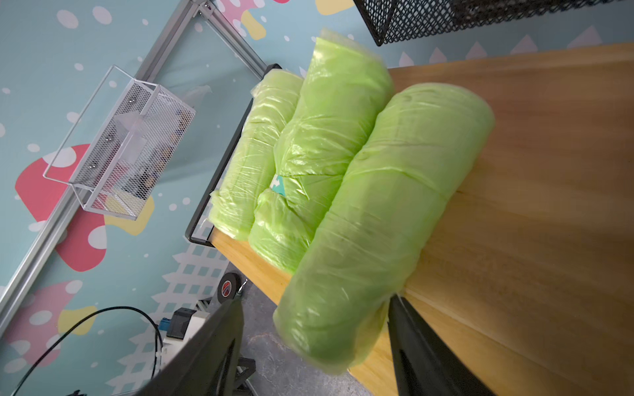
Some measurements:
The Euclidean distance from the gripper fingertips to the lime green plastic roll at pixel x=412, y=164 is 8 centimeters.
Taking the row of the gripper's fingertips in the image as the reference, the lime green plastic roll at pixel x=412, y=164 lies above it.
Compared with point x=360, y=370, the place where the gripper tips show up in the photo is higher.
